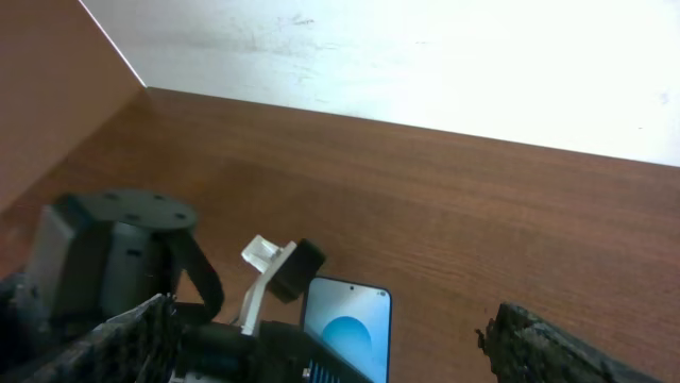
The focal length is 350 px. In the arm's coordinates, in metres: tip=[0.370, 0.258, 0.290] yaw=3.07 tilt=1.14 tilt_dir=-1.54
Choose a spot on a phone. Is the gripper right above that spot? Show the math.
Phone: pixel (347, 307)
Where the gripper would land: below the image
Offset right in the image ≈ -0.032 m
Offset up in the image ≈ 0.083 m
Image right, in the arm's axes = (cos(yaw), sin(yaw)) = (cos(3.07), sin(3.07)) = (-0.997, 0.072)
Image up, in the arm's axes = (-sin(yaw), cos(yaw)) = (-0.072, -0.997)
Move = offset right × image right + offset up × image up = -0.032 × (-0.997, 0.072) + 0.083 × (-0.072, -0.997) = (0.026, -0.085) m
Goal = tip + move = (0.370, 0.258) + (0.026, -0.085) = (0.396, 0.173) m
Length of the move = √(0.026² + (-0.085)²) = 0.089 m
Lined up (within 0.02 m)? 0.089 ≥ 0.02, so no
